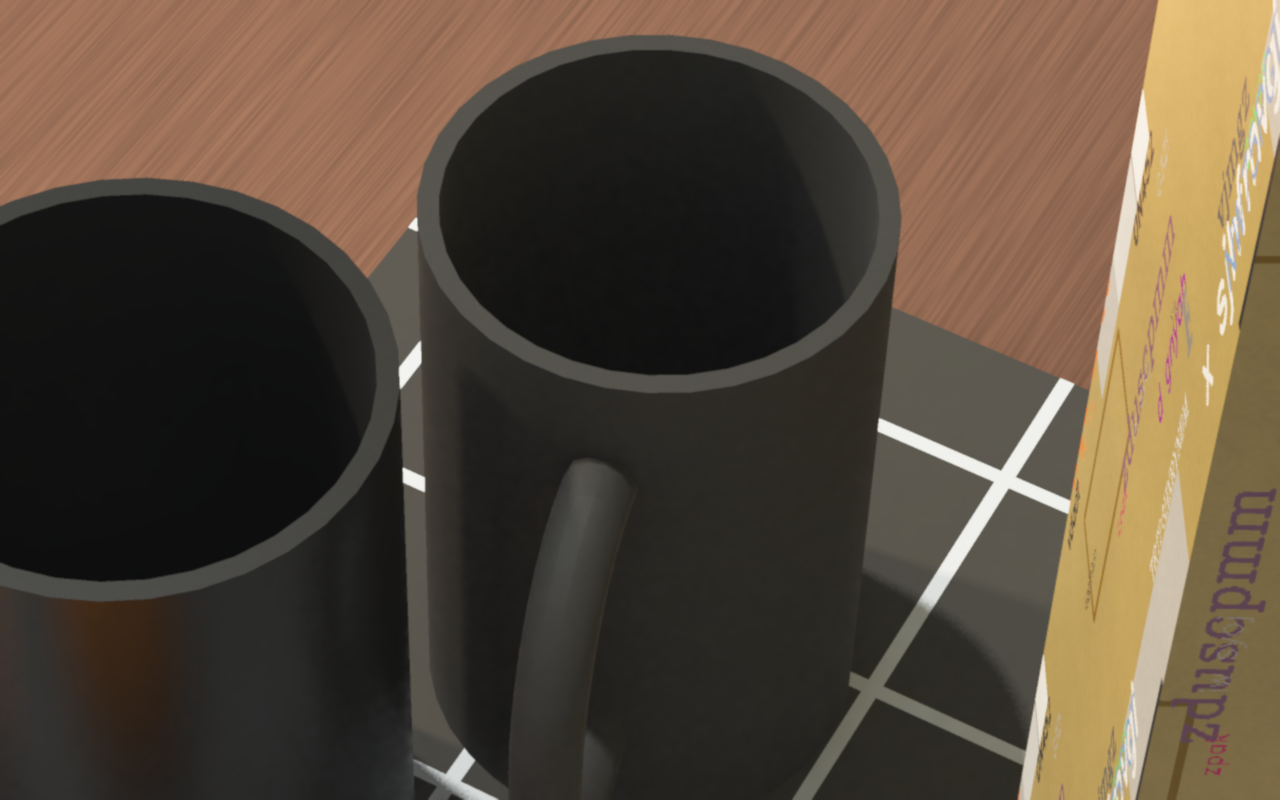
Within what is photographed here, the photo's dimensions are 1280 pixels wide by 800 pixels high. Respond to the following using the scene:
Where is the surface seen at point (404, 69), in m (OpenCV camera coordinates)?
(-0.042, -0.058, 0.694)

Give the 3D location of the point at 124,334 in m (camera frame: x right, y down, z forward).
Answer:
(-0.072, -0.009, 0.548)

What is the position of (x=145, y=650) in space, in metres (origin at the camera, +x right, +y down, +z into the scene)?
(-0.062, 0.031, 0.491)

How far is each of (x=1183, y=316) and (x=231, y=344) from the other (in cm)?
20.6

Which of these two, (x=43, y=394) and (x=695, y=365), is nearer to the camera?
(x=43, y=394)

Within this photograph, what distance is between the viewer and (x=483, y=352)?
52.4 centimetres

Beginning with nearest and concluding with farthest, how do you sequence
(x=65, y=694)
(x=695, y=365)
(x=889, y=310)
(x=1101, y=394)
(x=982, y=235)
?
(x=1101, y=394), (x=65, y=694), (x=889, y=310), (x=695, y=365), (x=982, y=235)

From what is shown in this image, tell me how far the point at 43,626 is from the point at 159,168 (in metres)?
0.20

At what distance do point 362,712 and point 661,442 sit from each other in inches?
2.15

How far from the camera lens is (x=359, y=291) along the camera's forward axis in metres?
0.52

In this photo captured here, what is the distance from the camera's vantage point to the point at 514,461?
536 millimetres

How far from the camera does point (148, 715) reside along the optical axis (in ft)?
1.65

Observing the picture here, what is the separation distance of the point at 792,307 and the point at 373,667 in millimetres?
96

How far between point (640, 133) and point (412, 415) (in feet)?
0.31

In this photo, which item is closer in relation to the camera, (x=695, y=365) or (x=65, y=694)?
(x=65, y=694)

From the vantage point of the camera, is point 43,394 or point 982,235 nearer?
point 43,394

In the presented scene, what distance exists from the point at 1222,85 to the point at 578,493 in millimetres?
183

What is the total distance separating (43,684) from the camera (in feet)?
1.64

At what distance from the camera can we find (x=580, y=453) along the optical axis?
1.730 ft

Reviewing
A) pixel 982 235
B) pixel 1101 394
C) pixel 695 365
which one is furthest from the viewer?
pixel 982 235

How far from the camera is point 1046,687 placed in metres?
0.47

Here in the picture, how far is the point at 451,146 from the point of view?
542mm

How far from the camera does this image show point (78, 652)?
49.1cm
